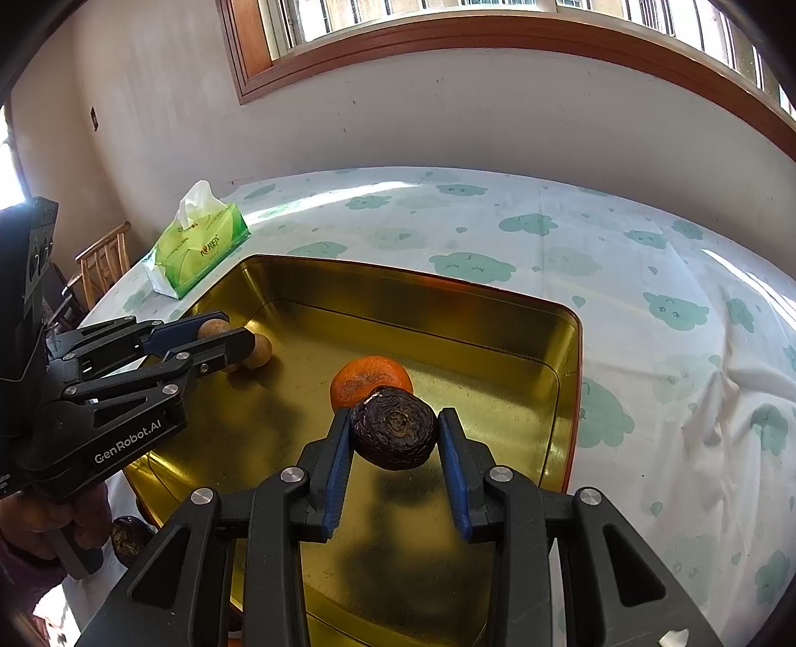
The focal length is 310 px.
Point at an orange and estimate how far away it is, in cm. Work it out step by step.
Pixel: (360, 376)
Edge pixels: (330, 388), (405, 371)
Size in the image = sqrt((405 - 330)^2 + (388 - 371)^2) = 77 px
Real size ≈ 3.9 cm
Depth = focal length * real size / size in the image = 310 * 3.9 / 77 = 15.7 cm
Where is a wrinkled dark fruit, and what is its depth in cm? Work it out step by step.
Pixel: (393, 427)
Edge pixels: (353, 408), (432, 450)
Size in the image = sqrt((432 - 353)^2 + (450 - 408)^2) = 89 px
Real size ≈ 3.3 cm
Depth = focal length * real size / size in the image = 310 * 3.3 / 89 = 11.5 cm
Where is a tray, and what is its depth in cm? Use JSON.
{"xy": [396, 578], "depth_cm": 10.7}
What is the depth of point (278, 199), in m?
0.451
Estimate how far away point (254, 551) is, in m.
0.048
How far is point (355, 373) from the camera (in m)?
0.148
